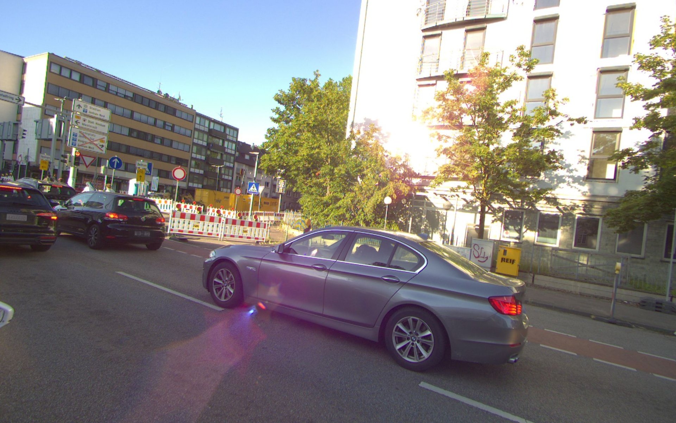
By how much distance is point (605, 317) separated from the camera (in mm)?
9009

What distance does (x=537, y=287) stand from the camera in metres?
12.4

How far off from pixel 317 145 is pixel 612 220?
14.4 m

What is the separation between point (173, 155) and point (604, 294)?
68.3 m

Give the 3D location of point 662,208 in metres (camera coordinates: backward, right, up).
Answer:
(-12.48, 11.59, 0.43)

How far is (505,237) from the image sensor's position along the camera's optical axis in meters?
18.1

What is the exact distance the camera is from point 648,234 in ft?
50.1

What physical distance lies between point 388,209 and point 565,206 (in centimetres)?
844

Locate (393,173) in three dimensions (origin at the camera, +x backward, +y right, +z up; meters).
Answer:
(-18.62, 2.91, 2.44)

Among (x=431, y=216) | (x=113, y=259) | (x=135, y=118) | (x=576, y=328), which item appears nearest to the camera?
(x=576, y=328)

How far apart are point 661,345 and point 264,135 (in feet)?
76.3

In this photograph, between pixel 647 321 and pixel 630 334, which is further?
pixel 647 321

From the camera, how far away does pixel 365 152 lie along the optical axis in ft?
58.0

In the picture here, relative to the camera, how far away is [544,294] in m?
11.3

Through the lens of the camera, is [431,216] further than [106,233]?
Yes

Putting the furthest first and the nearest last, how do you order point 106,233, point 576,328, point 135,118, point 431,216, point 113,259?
1. point 135,118
2. point 431,216
3. point 106,233
4. point 113,259
5. point 576,328

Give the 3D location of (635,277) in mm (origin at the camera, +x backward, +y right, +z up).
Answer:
(-15382, 13091, -2411)

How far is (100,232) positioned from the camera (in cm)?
874

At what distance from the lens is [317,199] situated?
1871 centimetres

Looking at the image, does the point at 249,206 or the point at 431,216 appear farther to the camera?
the point at 249,206

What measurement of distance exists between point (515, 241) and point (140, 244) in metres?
16.7

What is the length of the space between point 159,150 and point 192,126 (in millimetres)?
8556

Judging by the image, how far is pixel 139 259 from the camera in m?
8.40
